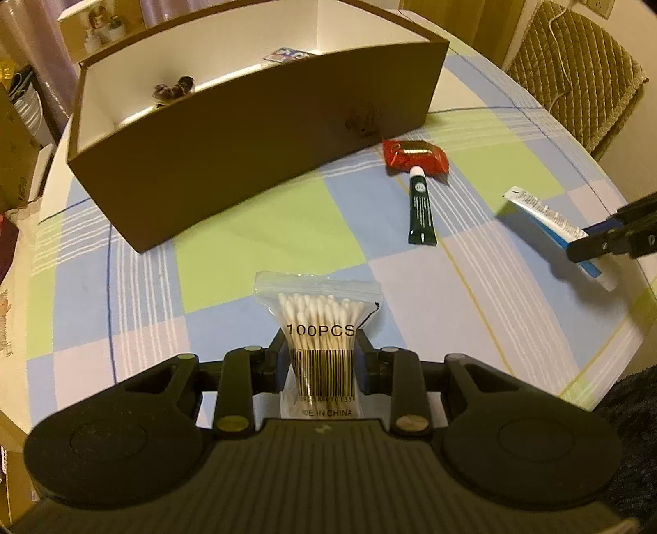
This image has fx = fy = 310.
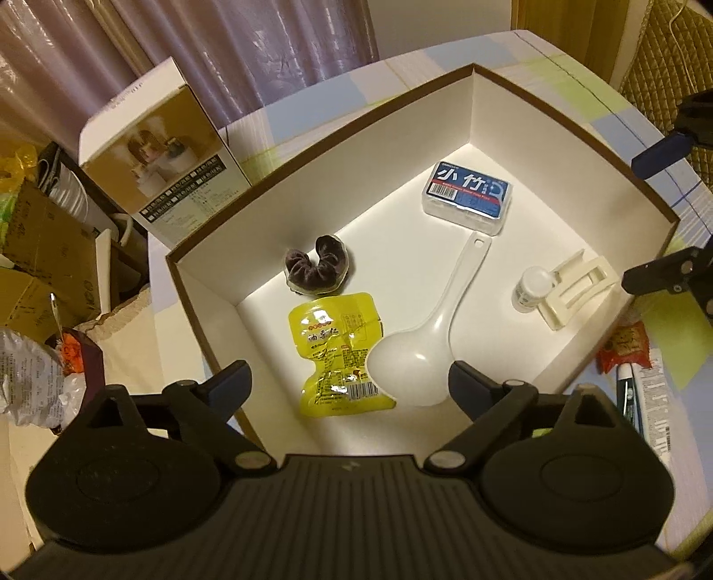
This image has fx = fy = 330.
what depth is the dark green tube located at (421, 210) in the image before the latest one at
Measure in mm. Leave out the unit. 252
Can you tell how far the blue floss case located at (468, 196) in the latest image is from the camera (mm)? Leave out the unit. 300
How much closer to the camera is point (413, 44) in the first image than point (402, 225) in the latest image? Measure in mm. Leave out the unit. 125
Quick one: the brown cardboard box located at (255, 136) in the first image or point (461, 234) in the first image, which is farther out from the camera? point (461, 234) in the first image
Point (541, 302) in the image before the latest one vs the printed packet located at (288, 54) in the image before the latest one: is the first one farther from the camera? no
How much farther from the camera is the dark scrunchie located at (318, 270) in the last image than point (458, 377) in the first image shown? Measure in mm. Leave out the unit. 215
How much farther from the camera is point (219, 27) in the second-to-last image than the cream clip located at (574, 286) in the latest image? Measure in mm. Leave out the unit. 46
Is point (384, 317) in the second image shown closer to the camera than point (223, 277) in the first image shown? no
